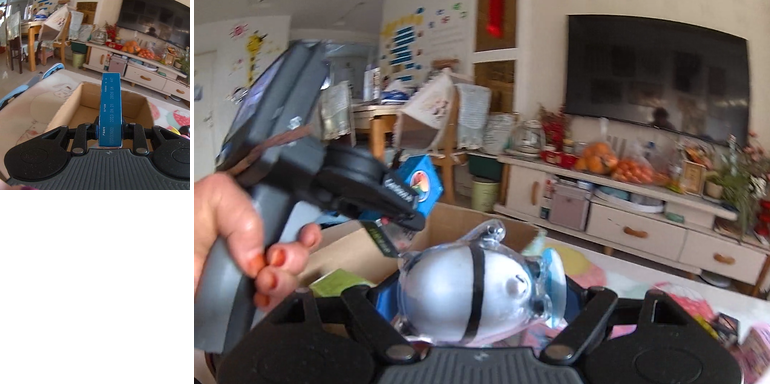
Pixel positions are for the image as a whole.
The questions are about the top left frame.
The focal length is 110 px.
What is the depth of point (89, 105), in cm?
33.4
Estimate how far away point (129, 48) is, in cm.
110.9
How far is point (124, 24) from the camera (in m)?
1.186
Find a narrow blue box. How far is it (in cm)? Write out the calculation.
Pixel: (110, 108)
Endpoints: (100, 109), (121, 110)
Apparent span = sqrt((121 - 100)^2 + (110 - 109)^2) = 21 px
True span: about 2.4 cm
Depth = focal length * true span / apparent span = 110 * 2.4 / 21 = 12.6 cm
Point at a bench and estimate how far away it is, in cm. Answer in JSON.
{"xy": [28, 111], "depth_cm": 27.4}
